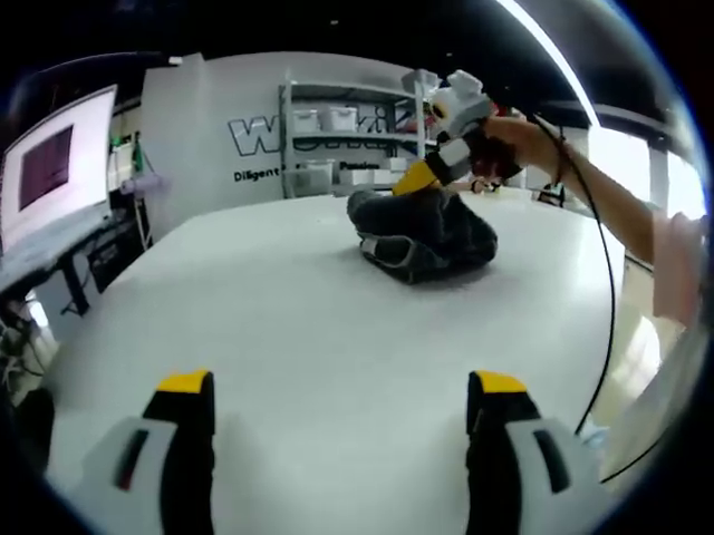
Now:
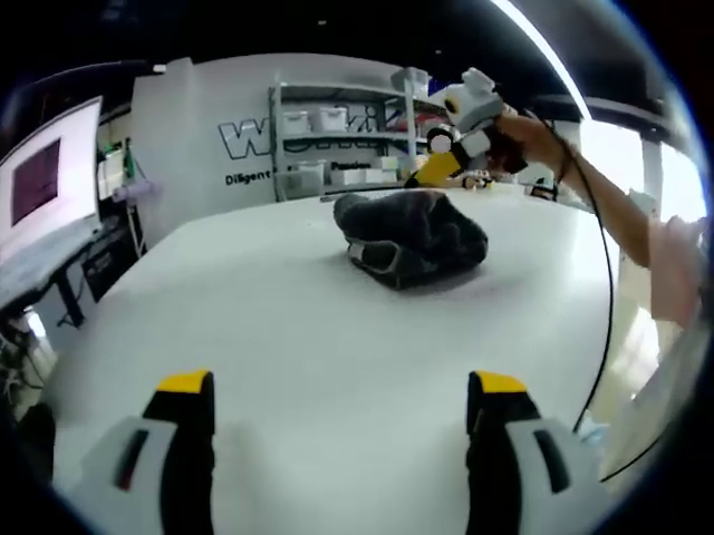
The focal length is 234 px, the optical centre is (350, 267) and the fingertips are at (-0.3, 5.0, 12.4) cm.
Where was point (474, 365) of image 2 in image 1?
[475, 364]
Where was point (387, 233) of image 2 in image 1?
[401, 228]
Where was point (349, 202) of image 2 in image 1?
[363, 197]
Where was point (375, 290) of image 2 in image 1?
[386, 285]
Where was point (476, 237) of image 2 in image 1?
[486, 237]
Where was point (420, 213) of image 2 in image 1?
[434, 208]
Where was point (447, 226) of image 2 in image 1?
[460, 224]
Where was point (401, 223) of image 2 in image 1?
[415, 218]
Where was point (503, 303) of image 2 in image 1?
[509, 304]
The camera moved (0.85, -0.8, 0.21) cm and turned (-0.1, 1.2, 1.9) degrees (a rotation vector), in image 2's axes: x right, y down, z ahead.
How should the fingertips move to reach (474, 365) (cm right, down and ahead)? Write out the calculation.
Match in image 1: (475, 364)
Lens distortion: too large to triangulate
Estimated depth ≈ 15.0 cm
Right of the camera ≈ 9.6 cm
Down from the camera ≈ 7.5 cm
From the fingertips = (right, down, depth) − fingertips = (9.6, 7.5, 15.0) − (-0.3, 5.0, 12.4) = (9.9, 2.5, 2.6) cm
Would the fingertips close on that exact spot? no
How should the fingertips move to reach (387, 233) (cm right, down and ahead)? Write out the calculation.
Match in image 1: (401, 228)
Lens distortion: small
Without the rotation = (401, 228) rotated by (0.1, -1.2, -1.9) degrees = (395, 226)
Parallax in x = 395 − 387 = 8 px, too small to triangulate
Estimated depth ≈ 25.3 cm
Right of the camera = (x − centre x) × depth / focal length = (387 − 350) × 25.3 / 234 = 4.0 cm
Down from the camera = (y − centre y) × depth / focal length = (233 − 267) × 25.3 / 234 = -3.7 cm
From the fingertips = (right, down, depth) − fingertips = (4.0, -3.7, 25.3) − (-0.3, 5.0, 12.4) = (4.3, -8.7, 12.9) cm
Would the fingertips close on that exact spot? no
